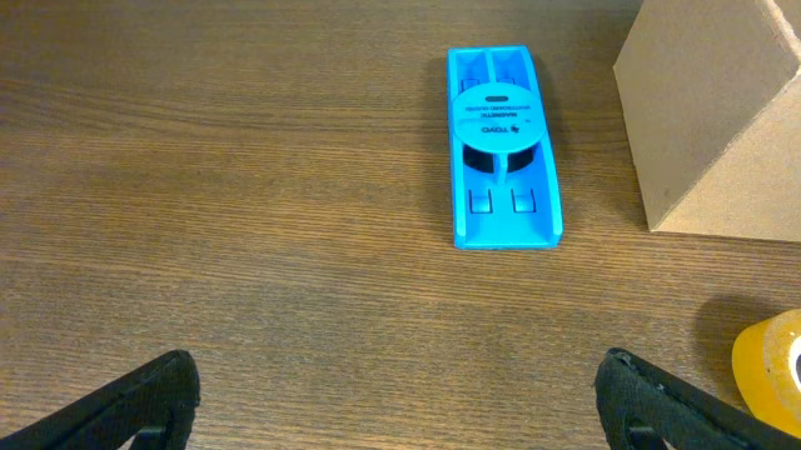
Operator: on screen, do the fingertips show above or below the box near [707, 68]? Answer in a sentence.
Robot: The fingertips appear below the box near [707, 68] in the photo.
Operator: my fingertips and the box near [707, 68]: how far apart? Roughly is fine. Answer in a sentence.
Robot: The Euclidean distance from the gripper fingertips to the box is 184 millimeters.
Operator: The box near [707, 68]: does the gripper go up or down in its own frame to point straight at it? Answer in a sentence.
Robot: In gripper coordinates, the vertical direction toward the box near [707, 68] is up.
